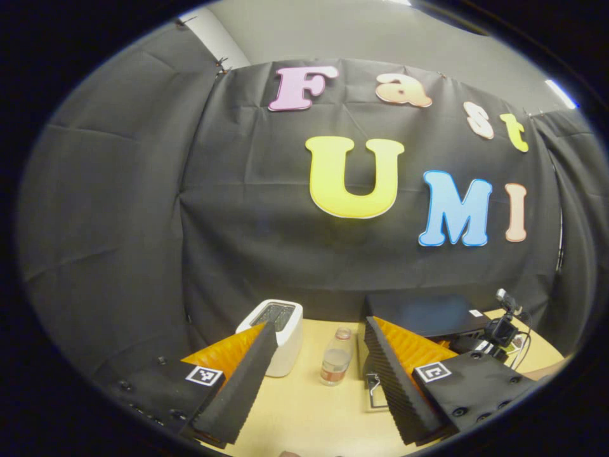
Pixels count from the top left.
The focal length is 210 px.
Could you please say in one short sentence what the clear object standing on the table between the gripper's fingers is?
It is a clear bottle with a label.

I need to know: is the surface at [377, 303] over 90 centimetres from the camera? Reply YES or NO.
NO

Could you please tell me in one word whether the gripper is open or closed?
Open

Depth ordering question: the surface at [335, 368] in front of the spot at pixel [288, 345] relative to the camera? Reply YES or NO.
YES

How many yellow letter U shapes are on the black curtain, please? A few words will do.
Just one.

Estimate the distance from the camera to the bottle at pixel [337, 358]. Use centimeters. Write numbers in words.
thirty-five centimetres

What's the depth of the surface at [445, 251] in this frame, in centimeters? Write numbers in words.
sixty-four centimetres

